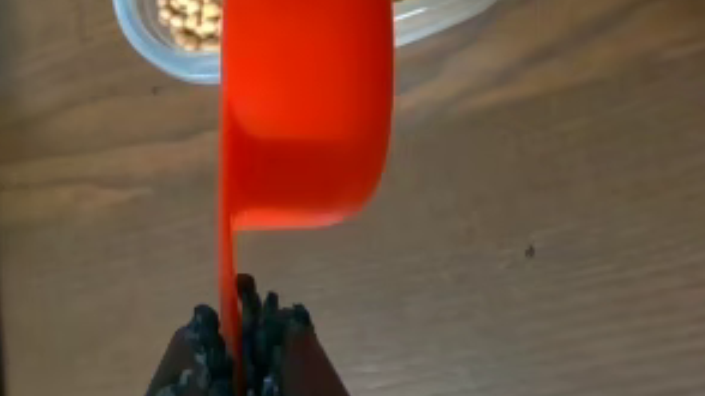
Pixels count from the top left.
Tell me how far into the scene the surface at (15, 66) sits, measured from the camera. -> 383 mm
What is the range offset of the surface at (416, 162) behind the surface at (173, 58)? -> 47 mm
The surface at (401, 358) is how far from the camera? -> 317 mm
Estimate the distance between the camera and the surface at (5, 145). -> 381 mm
Depth to the surface at (670, 190), please. -> 295 mm
I'm wondering how far the surface at (173, 58) is from the surface at (670, 190). -> 181 mm
Check: the surface at (97, 104) nearer than 100 mm to camera? -> Nope
how far the surface at (416, 162) from the surface at (97, 104) -> 159 mm
